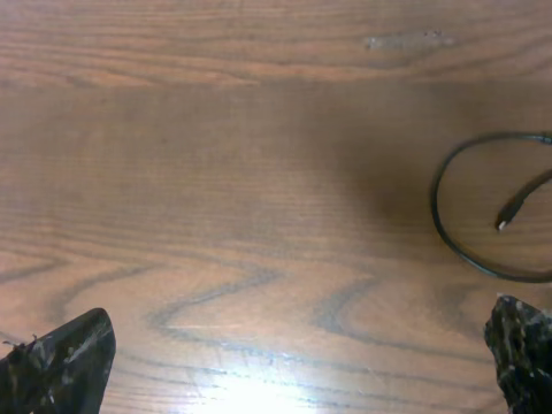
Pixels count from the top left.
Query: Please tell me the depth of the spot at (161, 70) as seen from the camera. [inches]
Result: 14.9 inches from the camera.
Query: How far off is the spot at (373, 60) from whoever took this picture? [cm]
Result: Roughly 34.7 centimetres from the viewpoint.
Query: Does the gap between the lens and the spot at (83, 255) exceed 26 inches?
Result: No.
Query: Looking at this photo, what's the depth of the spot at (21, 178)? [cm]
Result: Somewhere near 37.2 centimetres.
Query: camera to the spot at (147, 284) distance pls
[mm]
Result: Roughly 326 millimetres from the viewpoint.
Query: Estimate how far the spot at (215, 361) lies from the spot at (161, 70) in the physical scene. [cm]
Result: I get 28.1 centimetres.
